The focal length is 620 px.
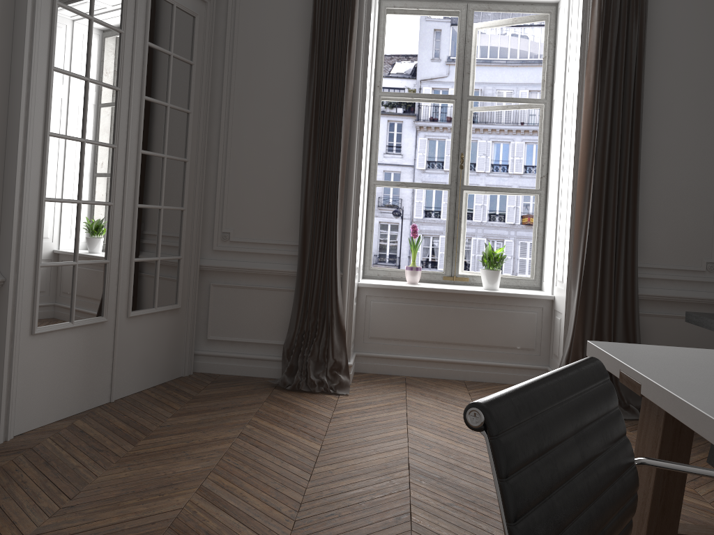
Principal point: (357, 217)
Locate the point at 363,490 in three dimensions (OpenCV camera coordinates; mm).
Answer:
(29, 1175, 2655)

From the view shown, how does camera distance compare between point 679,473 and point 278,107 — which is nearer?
point 679,473

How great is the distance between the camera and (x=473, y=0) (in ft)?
16.5

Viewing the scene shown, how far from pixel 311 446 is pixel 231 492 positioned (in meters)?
0.64

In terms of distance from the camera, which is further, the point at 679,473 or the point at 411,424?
the point at 411,424

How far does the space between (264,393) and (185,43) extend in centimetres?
239

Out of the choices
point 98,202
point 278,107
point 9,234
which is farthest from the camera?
point 278,107

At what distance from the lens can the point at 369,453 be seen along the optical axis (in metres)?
3.08

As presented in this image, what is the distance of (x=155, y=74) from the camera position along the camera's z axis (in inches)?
153

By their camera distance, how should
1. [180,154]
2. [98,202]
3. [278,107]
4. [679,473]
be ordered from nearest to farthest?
[679,473], [98,202], [180,154], [278,107]

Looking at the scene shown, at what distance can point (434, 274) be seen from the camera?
16.5 feet

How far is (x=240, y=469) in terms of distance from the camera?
279 centimetres

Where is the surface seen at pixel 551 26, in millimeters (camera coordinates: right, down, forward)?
(1575, -1548, 4981)

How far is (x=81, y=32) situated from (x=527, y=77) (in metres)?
5.82

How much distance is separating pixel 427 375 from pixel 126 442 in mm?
2352

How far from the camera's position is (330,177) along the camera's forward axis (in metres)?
4.32

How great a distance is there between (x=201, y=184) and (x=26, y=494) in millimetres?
2365

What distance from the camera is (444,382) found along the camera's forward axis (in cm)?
457

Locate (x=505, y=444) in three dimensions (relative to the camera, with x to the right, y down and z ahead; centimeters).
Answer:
(19, 29, 80)

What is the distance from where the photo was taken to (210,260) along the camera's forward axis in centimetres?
446

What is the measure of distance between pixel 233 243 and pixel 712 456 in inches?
126

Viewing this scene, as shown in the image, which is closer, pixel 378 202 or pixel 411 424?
pixel 411 424

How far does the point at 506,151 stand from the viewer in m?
7.82
